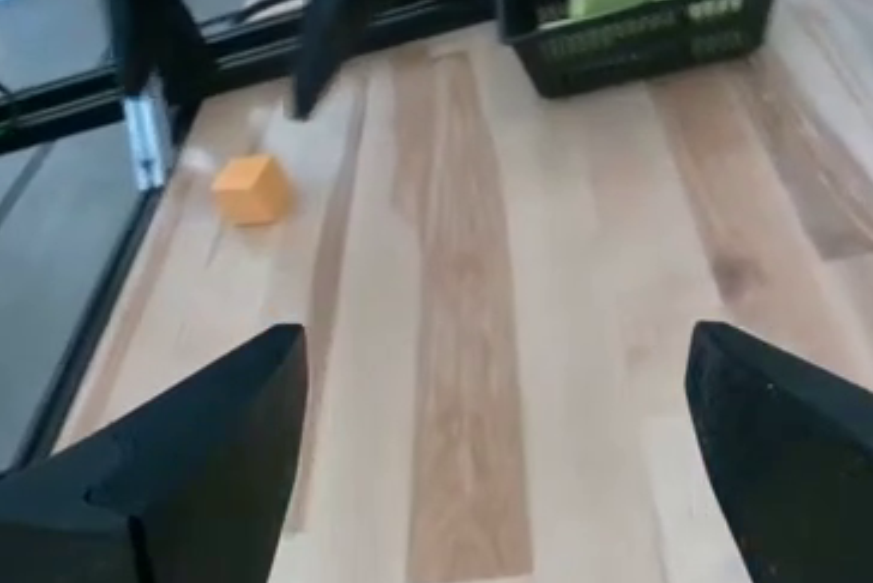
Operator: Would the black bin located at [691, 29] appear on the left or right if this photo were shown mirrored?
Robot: left
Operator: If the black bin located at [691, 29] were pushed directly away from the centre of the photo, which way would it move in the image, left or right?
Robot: right
